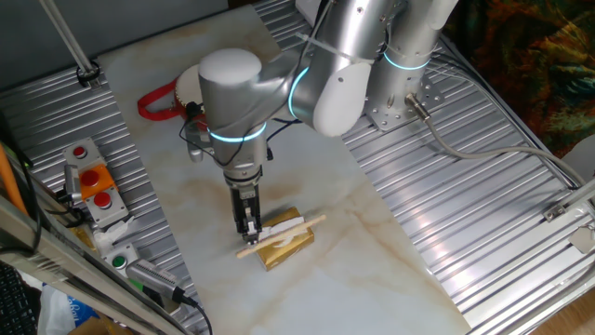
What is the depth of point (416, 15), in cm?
94.3
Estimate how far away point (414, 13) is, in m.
0.945
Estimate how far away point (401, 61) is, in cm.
106.7
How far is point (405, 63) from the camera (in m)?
1.068
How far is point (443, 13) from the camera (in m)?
0.927
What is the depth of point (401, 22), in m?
0.989
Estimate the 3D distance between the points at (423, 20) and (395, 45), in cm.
10.4
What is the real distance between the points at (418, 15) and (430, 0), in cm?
5.7
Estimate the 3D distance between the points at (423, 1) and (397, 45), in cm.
14.7
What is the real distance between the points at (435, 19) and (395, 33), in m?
0.108
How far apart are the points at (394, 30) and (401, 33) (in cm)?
2.2
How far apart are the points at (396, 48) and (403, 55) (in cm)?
2.3
